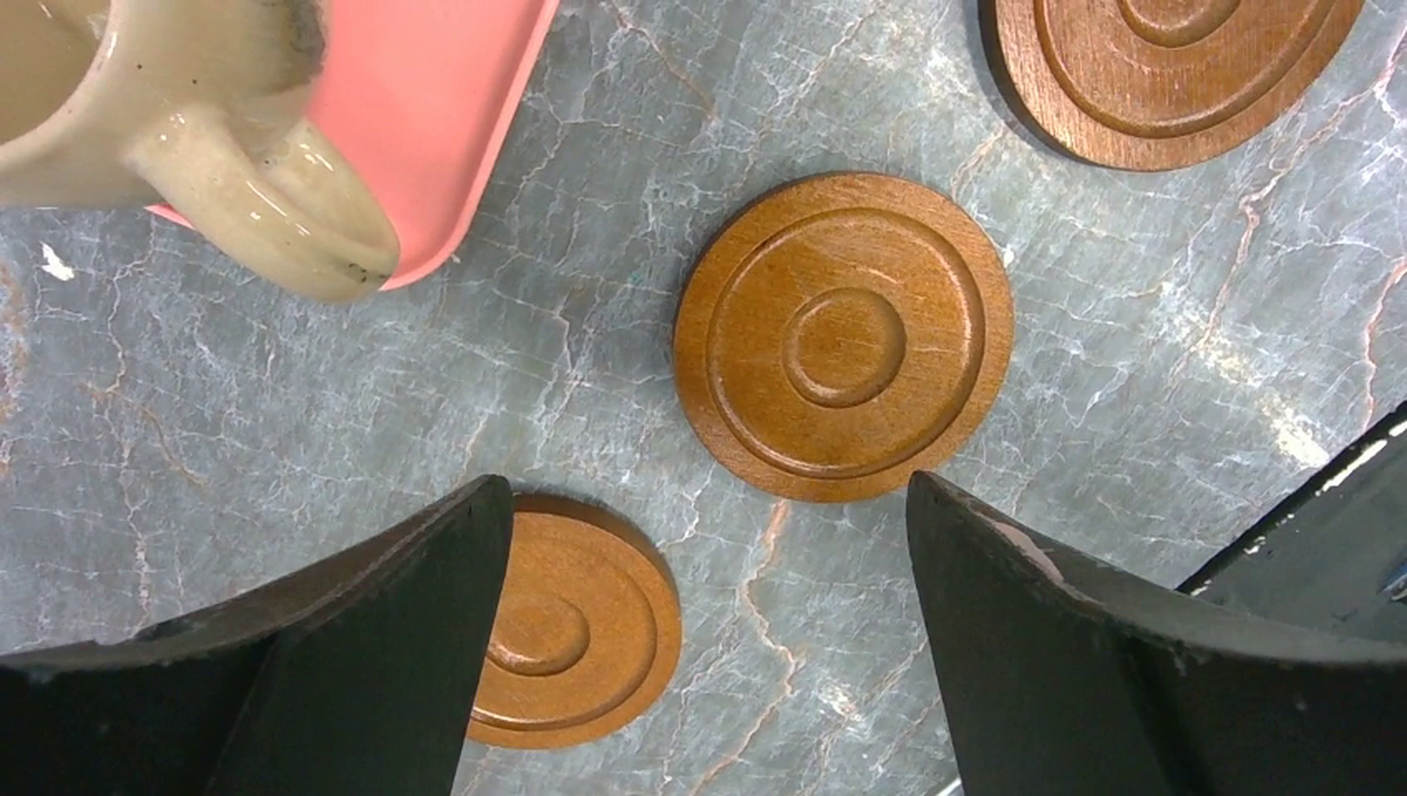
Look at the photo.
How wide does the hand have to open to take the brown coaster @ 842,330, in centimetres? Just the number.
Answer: 10.7
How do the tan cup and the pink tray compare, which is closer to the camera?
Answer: tan cup
